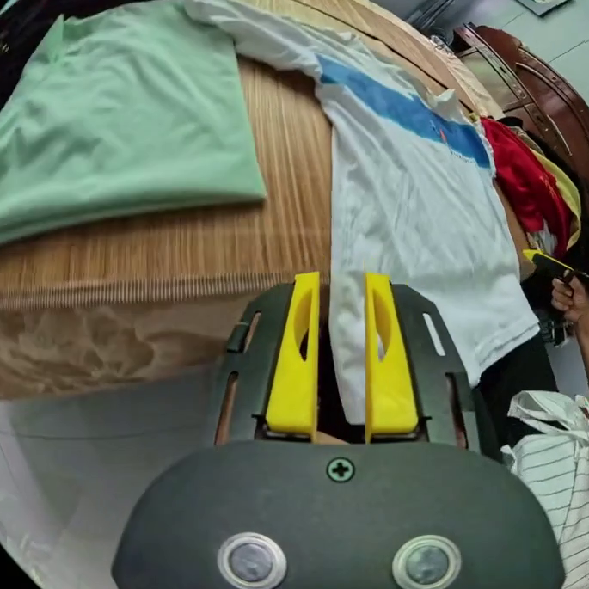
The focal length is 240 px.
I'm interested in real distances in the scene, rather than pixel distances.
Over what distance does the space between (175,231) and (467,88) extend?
198.4cm

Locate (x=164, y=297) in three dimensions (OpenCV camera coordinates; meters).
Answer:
(-0.105, 0.003, 0.185)

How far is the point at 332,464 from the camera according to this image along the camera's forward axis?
0.050 meters

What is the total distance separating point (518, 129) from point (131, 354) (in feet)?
4.927

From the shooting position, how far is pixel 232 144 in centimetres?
22.0

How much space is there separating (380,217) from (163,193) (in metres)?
0.245

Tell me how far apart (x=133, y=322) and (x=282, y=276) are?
0.141m

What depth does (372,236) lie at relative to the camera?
0.891ft

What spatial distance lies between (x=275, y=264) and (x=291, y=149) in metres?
0.151

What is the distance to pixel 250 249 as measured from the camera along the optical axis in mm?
216

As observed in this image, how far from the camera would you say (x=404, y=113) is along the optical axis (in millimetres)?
404

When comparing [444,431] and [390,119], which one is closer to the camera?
[444,431]

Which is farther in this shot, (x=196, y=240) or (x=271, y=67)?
(x=271, y=67)

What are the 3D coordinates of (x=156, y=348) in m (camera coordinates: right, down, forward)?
(-0.140, 0.054, 0.223)

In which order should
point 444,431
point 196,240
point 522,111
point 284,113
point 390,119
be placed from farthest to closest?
1. point 522,111
2. point 390,119
3. point 284,113
4. point 196,240
5. point 444,431

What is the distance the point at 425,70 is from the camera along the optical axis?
0.634 m

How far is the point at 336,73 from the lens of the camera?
0.331 metres

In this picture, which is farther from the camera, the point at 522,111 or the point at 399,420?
the point at 522,111

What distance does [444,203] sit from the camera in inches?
14.22

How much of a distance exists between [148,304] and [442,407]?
20.9 cm

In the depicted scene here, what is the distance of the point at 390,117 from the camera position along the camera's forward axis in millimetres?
380

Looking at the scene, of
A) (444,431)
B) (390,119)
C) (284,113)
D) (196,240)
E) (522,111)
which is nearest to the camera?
(444,431)

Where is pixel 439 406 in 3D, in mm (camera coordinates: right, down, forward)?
(43, 35, 60)
